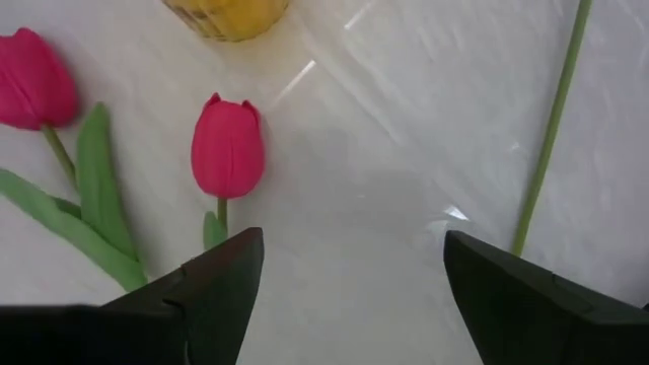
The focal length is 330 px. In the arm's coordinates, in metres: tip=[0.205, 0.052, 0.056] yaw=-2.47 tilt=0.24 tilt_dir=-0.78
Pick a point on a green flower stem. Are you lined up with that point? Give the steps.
Green flower stem: pixel (221, 211)
Going straight down, the gripper lands at: (349, 204)
Gap right in the picture ≈ -0.062 m
Gap up in the picture ≈ -0.001 m
Picture right, in the arm's axes = (cos(yaw), sin(yaw)) = (cos(-2.47), sin(-2.47)) = (-0.783, -0.622)
Picture up, in the arm's axes = (-sin(yaw), cos(yaw)) = (0.622, -0.783)
Move = gap right × picture right + gap up × picture up = -0.062 × (-0.783, -0.622) + (-0.001) × (0.622, -0.783) = (0.048, 0.039) m
New position = tip + move = (0.205, 0.052) + (0.048, 0.039) = (0.253, 0.091) m
Distance to move = √(0.048² + 0.039²) = 0.062 m
Lined up (within 0.02 m)? 0.062 ≥ 0.02, so no
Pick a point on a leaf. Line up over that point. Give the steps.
Leaf: pixel (102, 212)
Going straight down, the gripper lands at: (349, 204)
Gap right in the picture ≈ -0.119 m
Gap up in the picture ≈ -0.001 m
Picture right, in the arm's axes = (cos(yaw), sin(yaw)) = (cos(-2.47), sin(-2.47)) = (-0.783, -0.622)
Picture up, in the arm's axes = (-sin(yaw), cos(yaw)) = (0.622, -0.783)
Move = gap right × picture right + gap up × picture up = -0.119 × (-0.783, -0.622) + (-0.001) × (0.622, -0.783) = (0.093, 0.075) m
New position = tip + move = (0.205, 0.052) + (0.093, 0.075) = (0.298, 0.127) m
Distance to move = √(0.093² + 0.075²) = 0.119 m
Lined up to begin with (within 0.02 m)? 0.119 ≥ 0.02, so no
